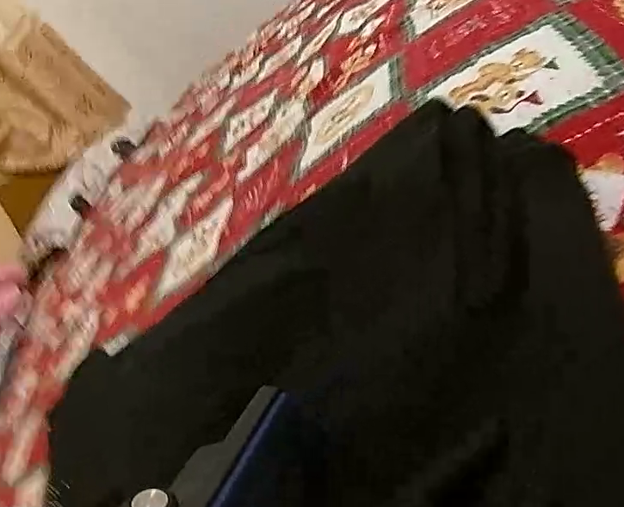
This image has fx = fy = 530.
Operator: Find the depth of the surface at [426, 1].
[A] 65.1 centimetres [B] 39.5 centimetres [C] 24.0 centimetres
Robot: B
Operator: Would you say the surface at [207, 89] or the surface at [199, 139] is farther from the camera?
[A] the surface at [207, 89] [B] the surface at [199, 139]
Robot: A
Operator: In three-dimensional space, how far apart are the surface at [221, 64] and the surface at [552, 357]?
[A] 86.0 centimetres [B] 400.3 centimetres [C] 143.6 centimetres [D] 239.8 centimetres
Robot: C
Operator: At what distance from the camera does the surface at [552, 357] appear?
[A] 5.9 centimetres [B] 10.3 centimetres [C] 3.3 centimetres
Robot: B
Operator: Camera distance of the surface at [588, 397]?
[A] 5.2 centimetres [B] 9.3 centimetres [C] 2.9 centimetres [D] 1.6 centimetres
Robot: B
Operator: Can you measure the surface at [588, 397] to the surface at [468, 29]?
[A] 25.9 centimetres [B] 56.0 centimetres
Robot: A
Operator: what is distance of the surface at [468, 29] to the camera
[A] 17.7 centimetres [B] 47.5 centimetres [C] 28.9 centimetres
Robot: C
